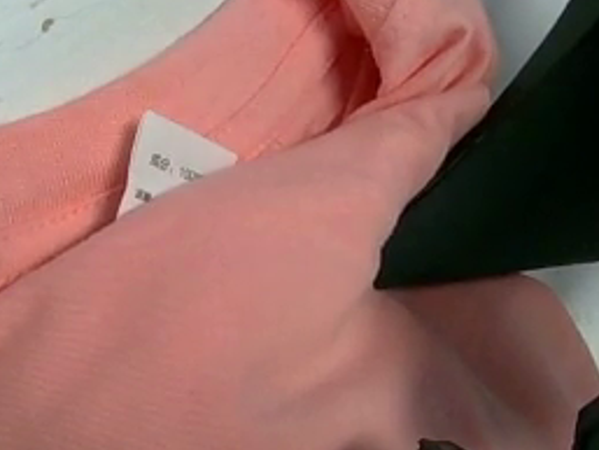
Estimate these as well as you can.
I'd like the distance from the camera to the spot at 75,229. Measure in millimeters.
roughly 166mm
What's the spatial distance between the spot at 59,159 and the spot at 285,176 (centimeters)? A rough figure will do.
roughly 4cm
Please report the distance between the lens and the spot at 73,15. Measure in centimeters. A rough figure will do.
roughly 18cm
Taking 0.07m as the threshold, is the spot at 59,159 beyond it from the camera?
yes
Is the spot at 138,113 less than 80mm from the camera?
no
